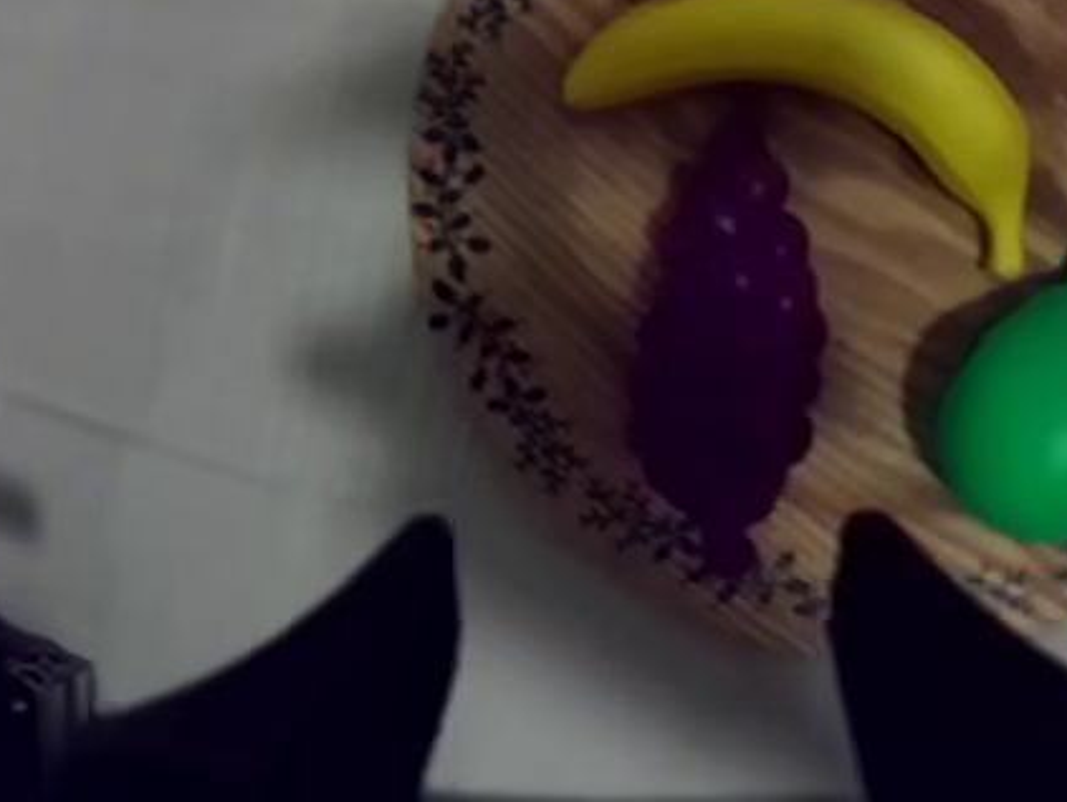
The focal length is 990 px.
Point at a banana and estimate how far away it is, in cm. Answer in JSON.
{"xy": [828, 41], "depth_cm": 26.4}
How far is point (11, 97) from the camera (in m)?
0.33
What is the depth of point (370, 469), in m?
0.33
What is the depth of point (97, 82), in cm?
32.7
